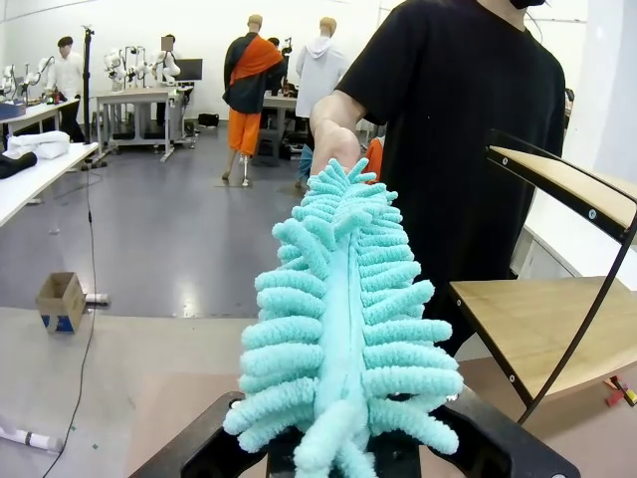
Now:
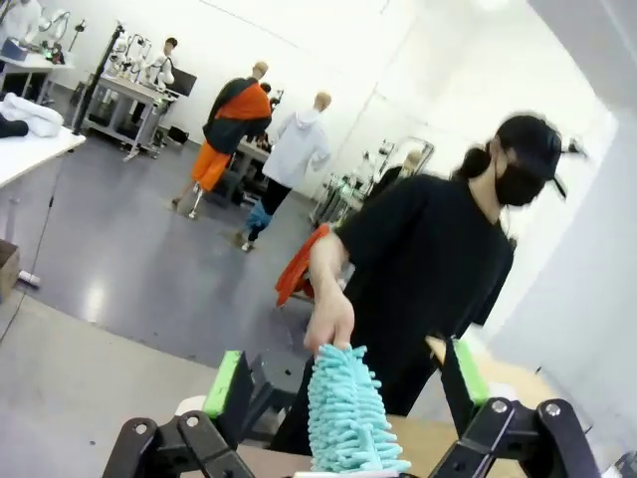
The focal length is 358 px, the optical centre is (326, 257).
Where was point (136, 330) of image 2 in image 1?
[218, 307]
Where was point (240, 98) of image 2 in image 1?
[246, 55]
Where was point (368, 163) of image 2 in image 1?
hidden
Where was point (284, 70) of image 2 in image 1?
[283, 19]
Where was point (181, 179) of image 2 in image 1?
[224, 155]
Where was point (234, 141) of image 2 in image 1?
[258, 99]
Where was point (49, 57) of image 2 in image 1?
[50, 101]
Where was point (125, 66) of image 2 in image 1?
[130, 77]
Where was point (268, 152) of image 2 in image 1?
[296, 97]
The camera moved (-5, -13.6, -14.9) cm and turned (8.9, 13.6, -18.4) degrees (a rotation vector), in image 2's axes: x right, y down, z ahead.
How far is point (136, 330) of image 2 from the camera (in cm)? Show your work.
Same point in image 1: (218, 307)
Lens distortion: too large to triangulate
Depth by eye ≈ 184.3 cm
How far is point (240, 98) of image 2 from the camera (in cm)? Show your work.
Same point in image 1: (246, 55)
Lens distortion: too large to triangulate
Depth by eye ≈ 308.5 cm
